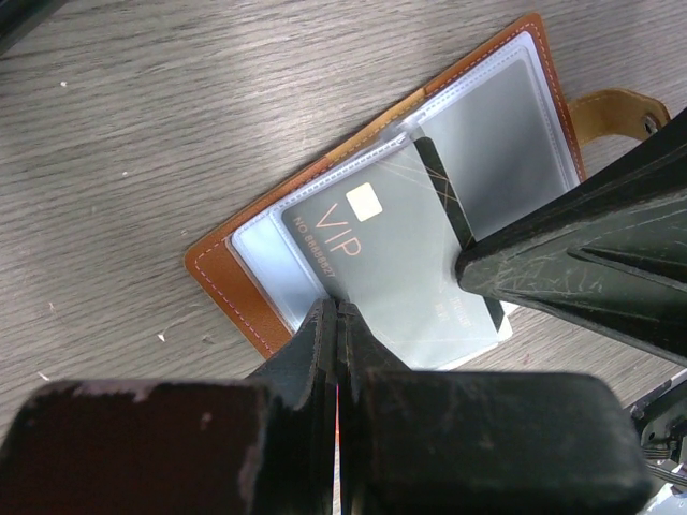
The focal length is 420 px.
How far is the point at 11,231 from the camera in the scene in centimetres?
11.2

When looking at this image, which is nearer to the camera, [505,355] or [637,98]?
[637,98]

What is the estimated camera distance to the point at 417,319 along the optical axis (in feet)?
0.515

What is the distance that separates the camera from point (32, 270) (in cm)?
11.7

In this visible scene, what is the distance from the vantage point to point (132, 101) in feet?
0.377

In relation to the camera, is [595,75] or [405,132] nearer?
[405,132]

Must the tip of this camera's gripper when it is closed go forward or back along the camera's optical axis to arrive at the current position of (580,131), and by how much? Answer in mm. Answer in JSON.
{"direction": "forward", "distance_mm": 28}

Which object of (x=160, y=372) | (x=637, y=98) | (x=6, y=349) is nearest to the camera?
(x=6, y=349)

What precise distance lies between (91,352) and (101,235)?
3.8 cm

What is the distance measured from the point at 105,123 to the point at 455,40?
0.386 feet

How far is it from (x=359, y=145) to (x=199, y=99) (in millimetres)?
52

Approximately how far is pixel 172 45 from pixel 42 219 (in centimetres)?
6.0

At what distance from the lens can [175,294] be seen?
0.444 ft

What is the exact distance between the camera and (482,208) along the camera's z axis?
16.4 cm

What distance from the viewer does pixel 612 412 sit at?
0.032 m

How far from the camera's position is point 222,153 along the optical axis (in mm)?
129

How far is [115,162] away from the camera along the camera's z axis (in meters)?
0.118

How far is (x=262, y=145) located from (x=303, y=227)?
29 millimetres

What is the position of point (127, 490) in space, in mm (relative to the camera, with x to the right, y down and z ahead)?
(-15, 16, 28)

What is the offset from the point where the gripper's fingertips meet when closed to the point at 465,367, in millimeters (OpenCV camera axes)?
(61, 33, 51)

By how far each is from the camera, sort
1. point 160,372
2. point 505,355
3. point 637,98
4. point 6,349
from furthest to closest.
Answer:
point 505,355 > point 637,98 > point 160,372 > point 6,349

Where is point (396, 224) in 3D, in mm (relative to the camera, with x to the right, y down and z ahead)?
(17, -12, 142)

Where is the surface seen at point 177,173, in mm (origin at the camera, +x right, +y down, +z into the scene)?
(-50, -26, 125)

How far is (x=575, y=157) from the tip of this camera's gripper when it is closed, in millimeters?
122

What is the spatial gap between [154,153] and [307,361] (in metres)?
0.077

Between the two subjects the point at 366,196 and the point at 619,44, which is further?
the point at 619,44

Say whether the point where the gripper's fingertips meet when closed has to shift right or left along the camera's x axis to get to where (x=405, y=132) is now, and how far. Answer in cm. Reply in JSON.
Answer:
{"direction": "right", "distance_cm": 2.4}
